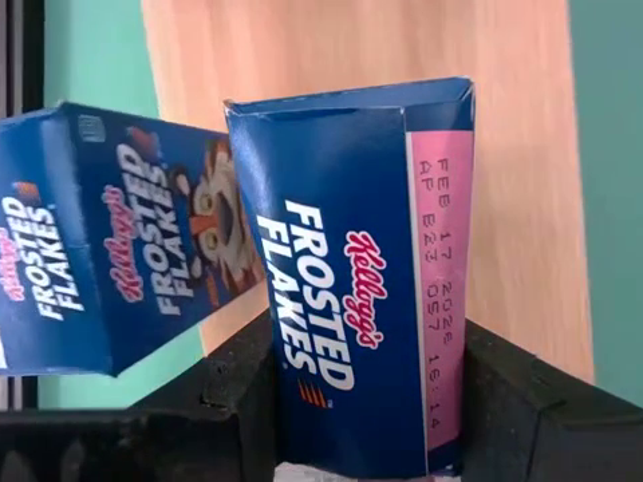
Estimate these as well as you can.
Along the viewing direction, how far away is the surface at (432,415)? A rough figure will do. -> 7 cm
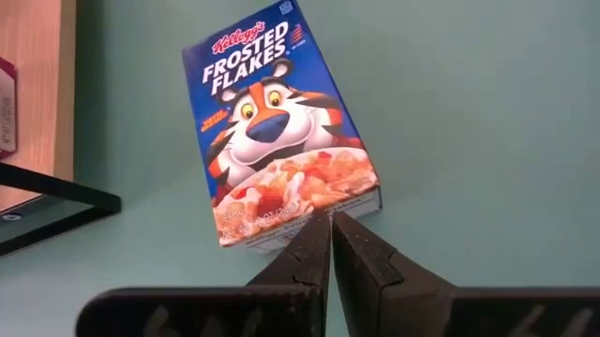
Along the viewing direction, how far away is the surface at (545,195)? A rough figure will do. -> 14 cm
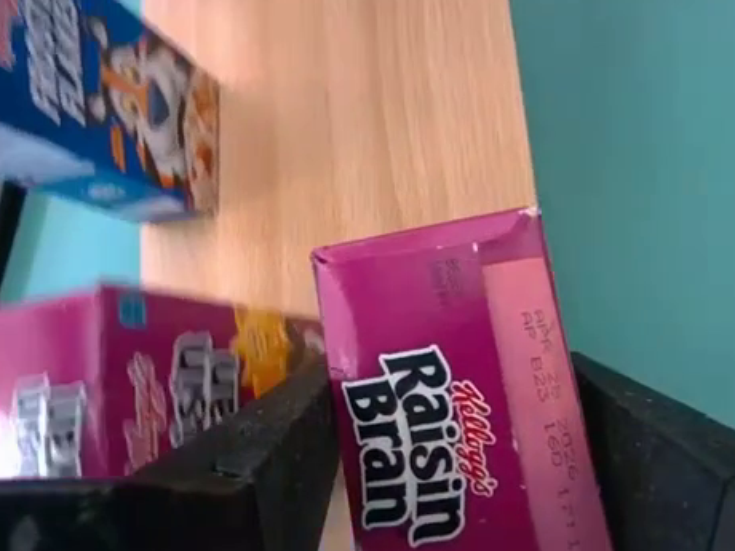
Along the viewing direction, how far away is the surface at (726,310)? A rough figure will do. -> 21 cm
